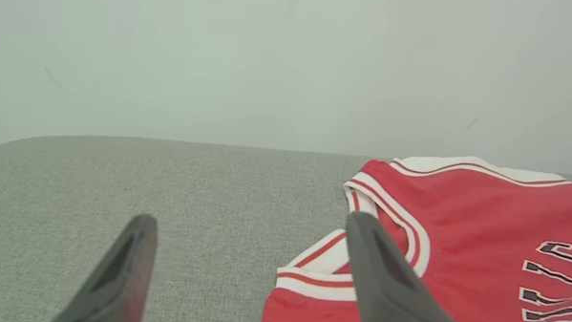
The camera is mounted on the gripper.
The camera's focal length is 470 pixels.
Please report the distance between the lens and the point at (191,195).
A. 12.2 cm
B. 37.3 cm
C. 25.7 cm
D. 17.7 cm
B
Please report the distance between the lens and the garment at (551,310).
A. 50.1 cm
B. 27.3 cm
B
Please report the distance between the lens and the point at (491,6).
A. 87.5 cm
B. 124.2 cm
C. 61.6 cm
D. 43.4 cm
C
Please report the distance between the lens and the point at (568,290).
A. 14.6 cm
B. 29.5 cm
B
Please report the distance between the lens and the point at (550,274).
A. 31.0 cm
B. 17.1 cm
A
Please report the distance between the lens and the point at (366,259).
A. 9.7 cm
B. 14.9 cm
A
